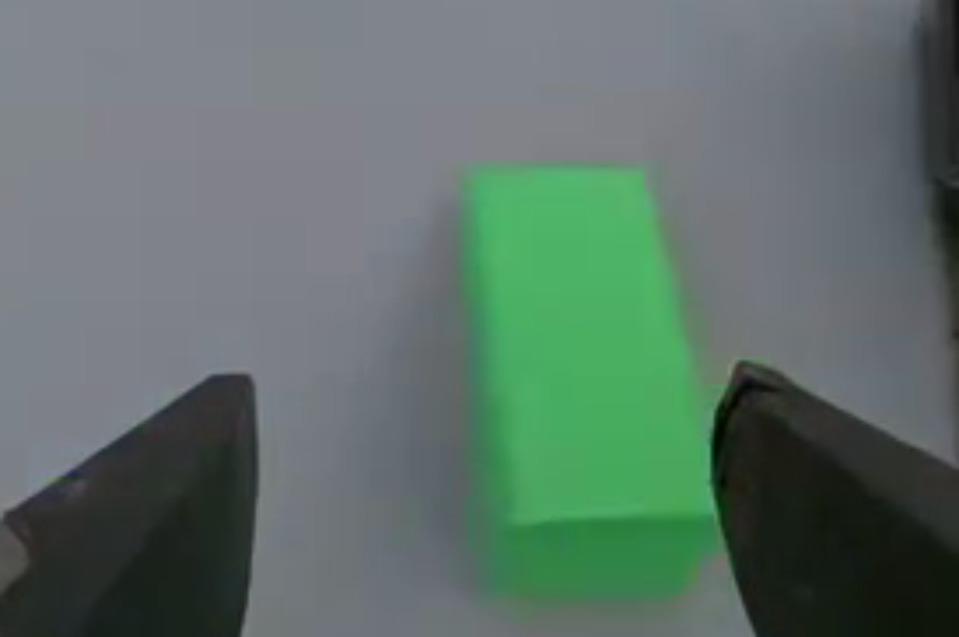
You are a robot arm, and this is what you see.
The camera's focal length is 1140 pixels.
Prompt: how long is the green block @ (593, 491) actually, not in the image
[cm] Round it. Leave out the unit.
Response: 6

